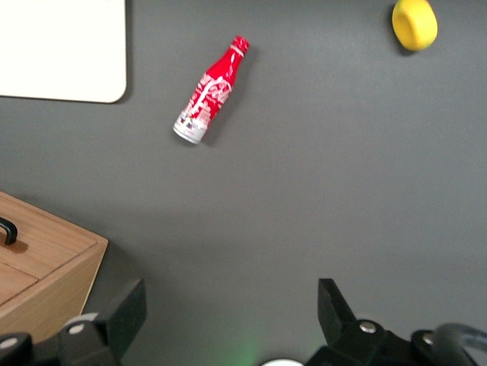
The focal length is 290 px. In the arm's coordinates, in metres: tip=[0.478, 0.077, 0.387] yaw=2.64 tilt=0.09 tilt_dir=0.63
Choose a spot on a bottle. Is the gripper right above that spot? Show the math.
Bottle: at (214, 89)
Where the gripper would land: (250, 167)
Gap right in the picture ≈ -0.054 m
Gap up in the picture ≈ 0.134 m
Picture right, in the arm's axes = (cos(yaw), sin(yaw)) = (cos(2.64), sin(2.64)) = (-0.877, 0.481)
Picture up, in the arm's axes = (-sin(yaw), cos(yaw)) = (-0.481, -0.877)
Move = gap right × picture right + gap up × picture up = -0.054 × (-0.877, 0.481) + 0.134 × (-0.481, -0.877) = (-0.017, -0.143) m
New position = tip + move = (0.478, 0.077) + (-0.017, -0.143) = (0.461, -0.066) m
Distance to move = √((-0.017)² + (-0.143)²) = 0.144 m
Lined up (within 0.02 m)? 0.144 ≥ 0.02, so no
